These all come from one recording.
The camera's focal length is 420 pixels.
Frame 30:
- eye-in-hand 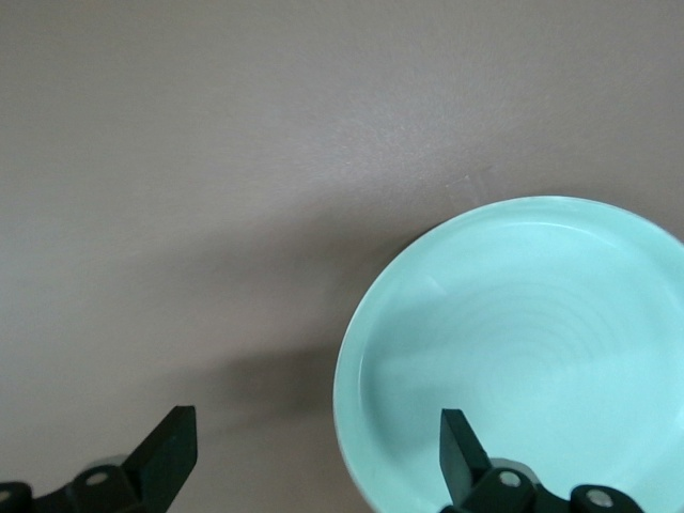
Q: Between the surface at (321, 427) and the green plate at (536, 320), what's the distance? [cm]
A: 11.7 cm
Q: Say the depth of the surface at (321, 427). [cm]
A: 20.8 cm
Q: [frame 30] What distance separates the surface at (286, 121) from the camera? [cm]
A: 18.7 cm
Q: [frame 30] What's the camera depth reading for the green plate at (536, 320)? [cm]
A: 19.6 cm
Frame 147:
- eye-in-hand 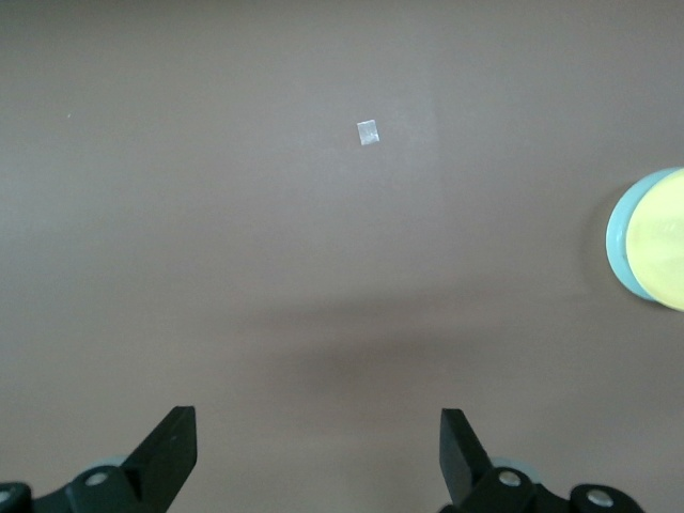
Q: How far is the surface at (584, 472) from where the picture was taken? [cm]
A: 60.1 cm
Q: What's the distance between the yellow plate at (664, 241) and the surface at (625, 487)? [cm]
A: 36.5 cm
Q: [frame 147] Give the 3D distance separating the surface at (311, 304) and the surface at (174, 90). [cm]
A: 35.1 cm
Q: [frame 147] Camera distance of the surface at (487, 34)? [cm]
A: 53.2 cm
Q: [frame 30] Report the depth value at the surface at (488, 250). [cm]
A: 19.1 cm
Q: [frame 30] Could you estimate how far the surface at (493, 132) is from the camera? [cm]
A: 18.6 cm
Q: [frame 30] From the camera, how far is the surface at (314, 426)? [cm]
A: 20.8 cm
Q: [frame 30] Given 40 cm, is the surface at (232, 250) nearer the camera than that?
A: yep
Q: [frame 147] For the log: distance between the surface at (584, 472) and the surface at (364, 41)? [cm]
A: 68.4 cm
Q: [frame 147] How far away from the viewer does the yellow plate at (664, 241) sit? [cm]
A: 51.8 cm
